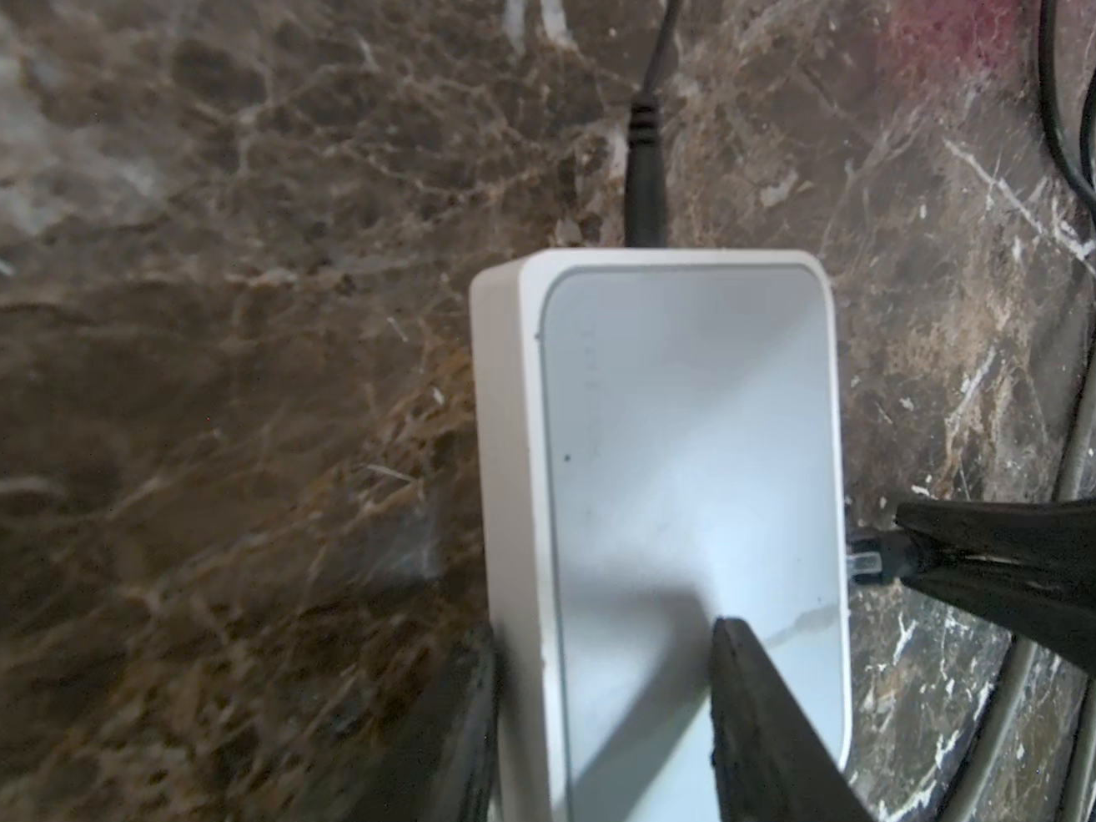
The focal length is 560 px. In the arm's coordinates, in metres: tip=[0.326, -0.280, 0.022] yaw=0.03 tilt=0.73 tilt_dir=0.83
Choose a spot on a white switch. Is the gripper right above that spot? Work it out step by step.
White switch: at (676, 482)
Spot straight below the gripper: (597, 658)
Gap right in the image: about 0.009 m
Gap up in the image: about 0.028 m
Image right, in the arm's axes = (cos(yaw), sin(yaw)) = (cos(0.03), sin(0.03)) = (1.000, 0.030)
Image up, in the arm's axes = (-sin(yaw), cos(yaw)) = (-0.030, 1.000)
Move = gap right * image right + gap up * image up = 0.009 * (1.000, 0.030) + 0.028 * (-0.030, 1.000) = (0.008, 0.028) m
New position = tip + move = (0.326, -0.280) + (0.008, 0.028) = (0.334, -0.252) m
Length of the move = sqrt(0.008^2 + 0.028^2) = 0.029 m
Lined up (within 0.02 m)? 0.029 >= 0.02, so no
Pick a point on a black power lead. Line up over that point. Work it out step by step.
Black power lead: at (651, 163)
Spot straight below the gripper: (597, 658)
Gap right in the image: about 0.018 m
Gap up in the image: about 0.084 m
Image right, in the arm's axes = (cos(yaw), sin(yaw)) = (cos(0.03), sin(0.03)) = (1.000, 0.030)
Image up, in the arm's axes = (-sin(yaw), cos(yaw)) = (-0.030, 1.000)
Move = gap right * image right + gap up * image up = 0.018 * (1.000, 0.030) + 0.084 * (-0.030, 1.000) = (0.015, 0.085) m
New position = tip + move = (0.326, -0.280) + (0.015, 0.085) = (0.341, -0.195) m
Length of the move = sqrt(0.015^2 + 0.085^2) = 0.086 m
Lined up already (within 0.02 m)? 0.086 >= 0.02, so no
